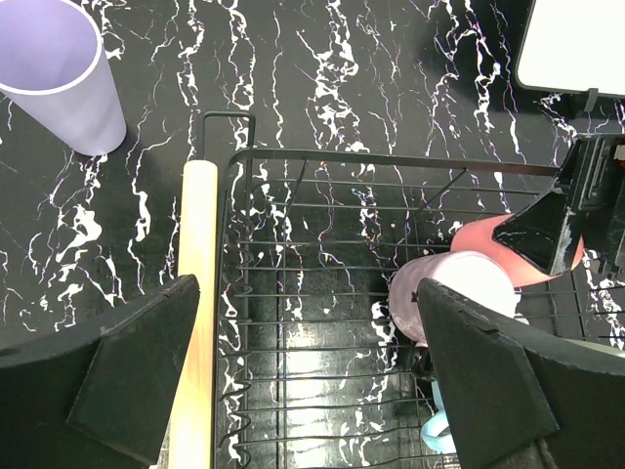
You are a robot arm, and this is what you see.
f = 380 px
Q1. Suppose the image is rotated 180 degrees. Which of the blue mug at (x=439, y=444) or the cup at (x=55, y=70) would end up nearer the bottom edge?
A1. The cup.

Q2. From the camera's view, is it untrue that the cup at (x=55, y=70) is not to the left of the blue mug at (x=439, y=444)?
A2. Yes.

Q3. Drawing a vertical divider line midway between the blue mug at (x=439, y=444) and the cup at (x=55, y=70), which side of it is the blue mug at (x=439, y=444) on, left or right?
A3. Right.

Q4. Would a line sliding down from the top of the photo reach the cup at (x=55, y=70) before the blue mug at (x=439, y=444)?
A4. Yes.

